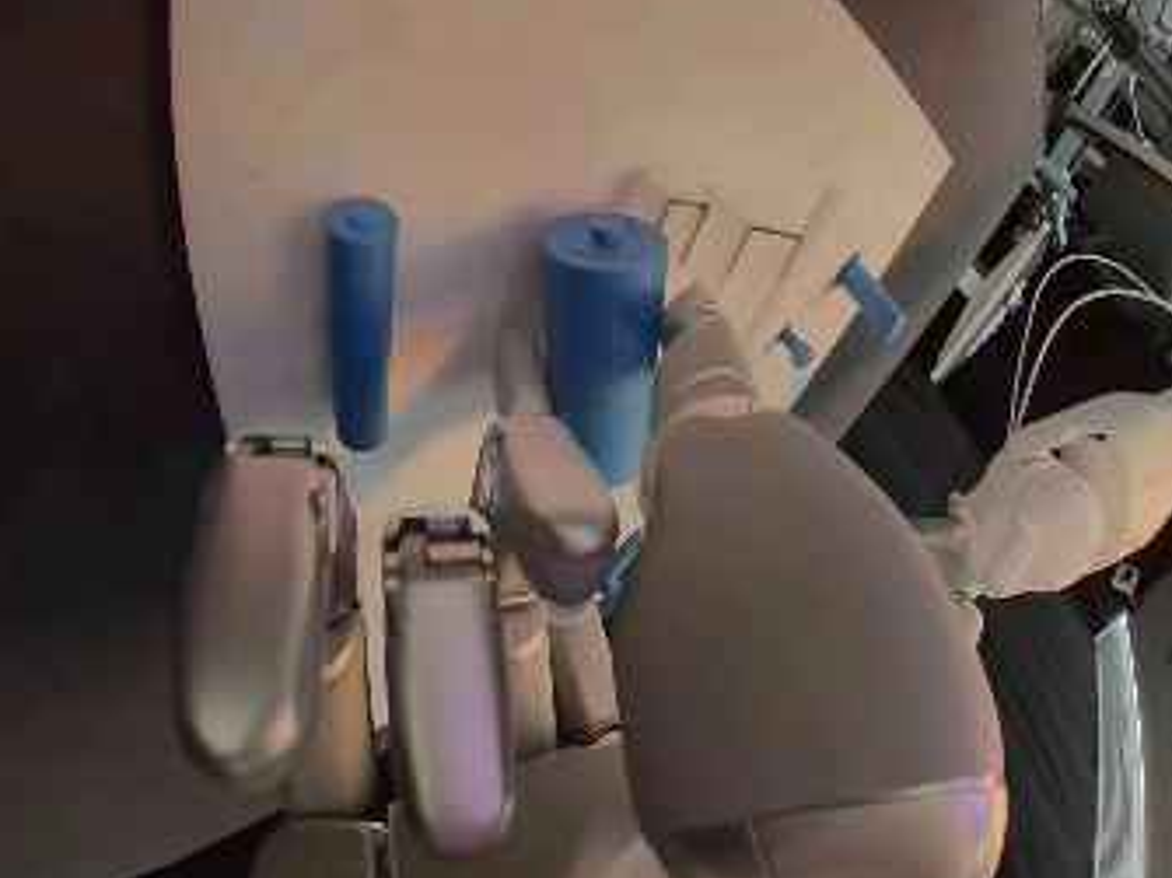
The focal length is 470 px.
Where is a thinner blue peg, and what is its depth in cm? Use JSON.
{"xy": [362, 320], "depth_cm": 8.1}
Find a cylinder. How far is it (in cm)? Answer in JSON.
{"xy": [603, 320], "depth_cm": 10.9}
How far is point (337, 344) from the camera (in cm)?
8.4
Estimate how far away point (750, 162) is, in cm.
14.7
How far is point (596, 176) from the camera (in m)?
0.12
